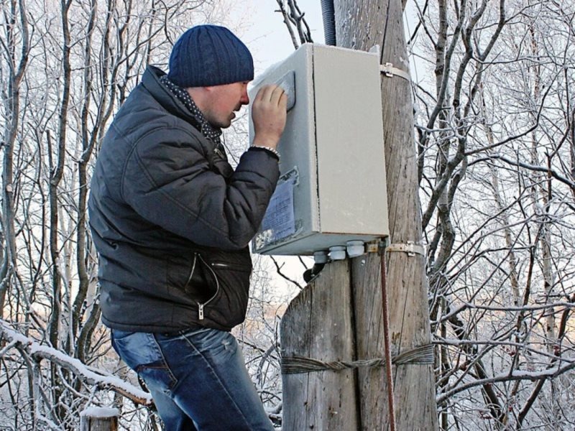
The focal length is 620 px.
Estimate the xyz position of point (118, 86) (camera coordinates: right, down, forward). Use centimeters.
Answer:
(-176, -134, 643)

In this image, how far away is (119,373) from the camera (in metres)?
8.02

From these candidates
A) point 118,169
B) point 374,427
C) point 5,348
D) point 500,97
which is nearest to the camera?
point 118,169

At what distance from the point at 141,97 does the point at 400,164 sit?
86cm

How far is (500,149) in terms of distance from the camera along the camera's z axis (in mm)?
8398

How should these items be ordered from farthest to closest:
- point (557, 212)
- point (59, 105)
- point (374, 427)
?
point (59, 105)
point (557, 212)
point (374, 427)

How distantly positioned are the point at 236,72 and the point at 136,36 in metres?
5.60

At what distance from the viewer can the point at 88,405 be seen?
3.92 metres

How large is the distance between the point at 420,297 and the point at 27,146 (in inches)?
253

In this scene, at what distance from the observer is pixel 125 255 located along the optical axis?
5.36 feet

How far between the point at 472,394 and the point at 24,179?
5.98 m

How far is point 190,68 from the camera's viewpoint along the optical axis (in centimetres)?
175

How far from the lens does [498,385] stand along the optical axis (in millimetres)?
5797

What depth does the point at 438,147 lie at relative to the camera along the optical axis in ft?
15.9

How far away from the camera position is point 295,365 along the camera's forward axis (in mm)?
1990

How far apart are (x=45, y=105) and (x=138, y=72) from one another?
106cm

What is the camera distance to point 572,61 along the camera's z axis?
7.23 m

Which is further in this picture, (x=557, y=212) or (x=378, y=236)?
(x=557, y=212)

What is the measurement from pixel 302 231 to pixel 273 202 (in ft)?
0.70

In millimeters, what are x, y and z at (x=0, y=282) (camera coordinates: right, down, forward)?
(-2643, 619, 5684)

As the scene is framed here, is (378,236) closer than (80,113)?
Yes

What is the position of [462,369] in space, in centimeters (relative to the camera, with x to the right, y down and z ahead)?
(123, 109, 435)

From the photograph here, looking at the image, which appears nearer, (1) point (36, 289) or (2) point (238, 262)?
(2) point (238, 262)
